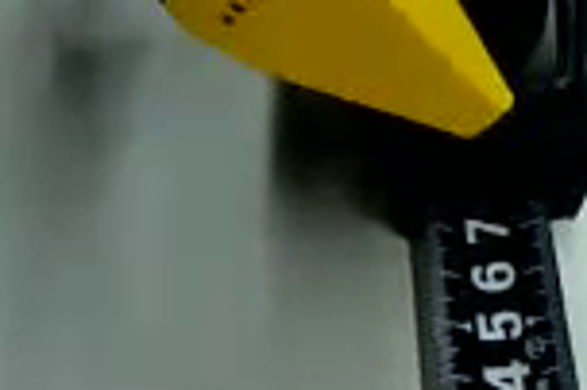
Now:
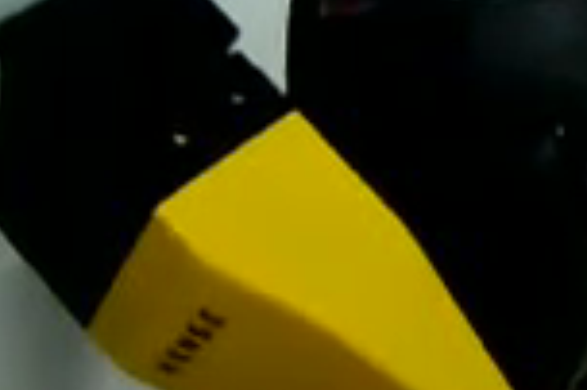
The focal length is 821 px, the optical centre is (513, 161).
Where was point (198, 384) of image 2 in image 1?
[249, 34]
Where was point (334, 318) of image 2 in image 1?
out of view
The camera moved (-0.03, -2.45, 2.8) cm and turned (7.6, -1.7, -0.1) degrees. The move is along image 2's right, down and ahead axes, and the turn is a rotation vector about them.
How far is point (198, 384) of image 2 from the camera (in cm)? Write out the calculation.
Same point in image 1: (249, 34)
Lens distortion: too large to triangulate
Depth by eye ≈ 7.4 cm
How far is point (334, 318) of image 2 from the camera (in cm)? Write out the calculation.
Same point in image 1: out of view, so can't triangulate
Depth by eye ≈ 7.2 cm
